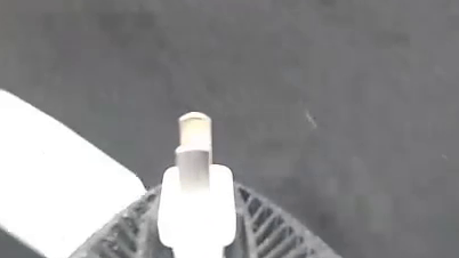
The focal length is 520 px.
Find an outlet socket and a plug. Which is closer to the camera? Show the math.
Outlet socket: at (30, 176), depth: about 14.4 cm
Plug: at (198, 232), depth: about 11.6 cm
Compare the depths: 11.6 < 14.4
Closer: plug
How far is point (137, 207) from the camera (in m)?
0.116
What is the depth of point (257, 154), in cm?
17.2
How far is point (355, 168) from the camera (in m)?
0.178
